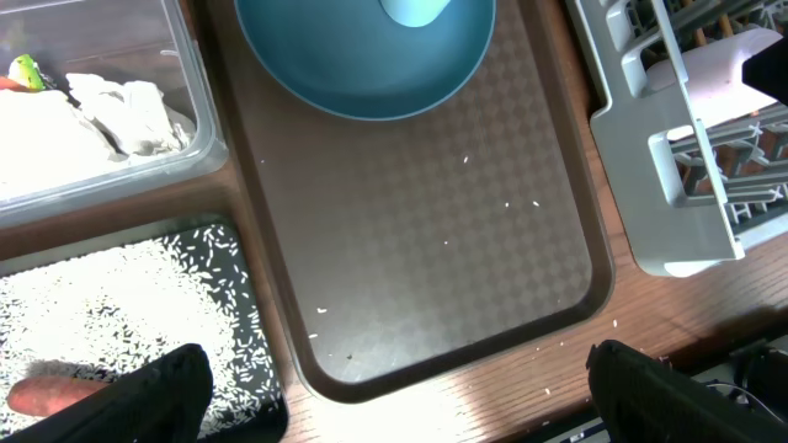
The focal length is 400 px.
1. Seen from the wrist camera, should the robot steer its gripper right or left to approach the carrot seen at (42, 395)?
[A] right
[B] left
[B] left
2. Want the carrot closer to the image centre? Push it from which side, left or right?
[A] right
[B] left
[B] left
